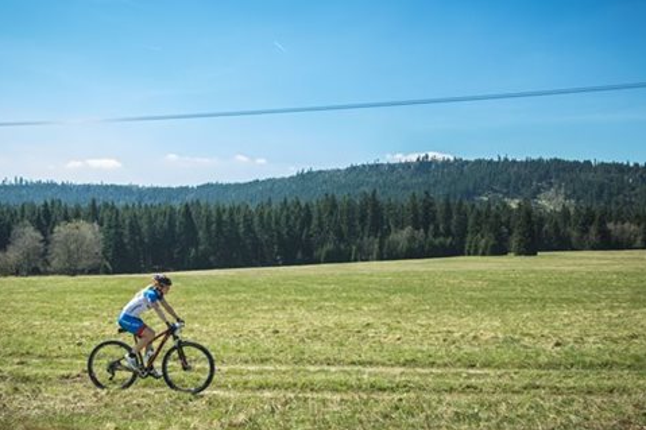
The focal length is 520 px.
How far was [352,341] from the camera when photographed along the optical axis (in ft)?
65.4

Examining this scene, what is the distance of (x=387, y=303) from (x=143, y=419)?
84.0 ft

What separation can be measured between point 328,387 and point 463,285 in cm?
3826

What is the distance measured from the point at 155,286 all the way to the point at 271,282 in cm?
4256

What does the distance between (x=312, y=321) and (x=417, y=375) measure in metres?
11.9

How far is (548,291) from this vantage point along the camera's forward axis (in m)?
40.9

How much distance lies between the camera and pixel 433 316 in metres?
28.1

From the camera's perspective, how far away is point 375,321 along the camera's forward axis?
2599cm

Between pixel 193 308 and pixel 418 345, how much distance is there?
18.1 m

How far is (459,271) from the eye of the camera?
223ft

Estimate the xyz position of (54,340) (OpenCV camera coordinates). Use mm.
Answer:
(-10215, 4797, 20099)

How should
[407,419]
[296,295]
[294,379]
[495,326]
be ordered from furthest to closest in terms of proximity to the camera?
[296,295] > [495,326] > [294,379] > [407,419]

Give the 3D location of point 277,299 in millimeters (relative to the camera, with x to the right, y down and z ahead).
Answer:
(-3266, 6109, 37507)

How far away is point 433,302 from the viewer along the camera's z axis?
35.3 m

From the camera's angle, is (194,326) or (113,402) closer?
(113,402)

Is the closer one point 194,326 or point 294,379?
point 294,379

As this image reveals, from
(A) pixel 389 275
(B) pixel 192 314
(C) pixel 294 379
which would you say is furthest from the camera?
(A) pixel 389 275

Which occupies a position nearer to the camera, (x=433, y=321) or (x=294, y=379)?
(x=294, y=379)

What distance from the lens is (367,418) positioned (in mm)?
10552

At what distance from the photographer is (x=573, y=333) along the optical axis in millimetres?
21520

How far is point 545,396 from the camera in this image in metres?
12.1

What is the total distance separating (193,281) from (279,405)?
4800 cm

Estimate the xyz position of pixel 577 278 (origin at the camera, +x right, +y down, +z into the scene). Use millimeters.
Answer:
(26033, 6521, 53146)
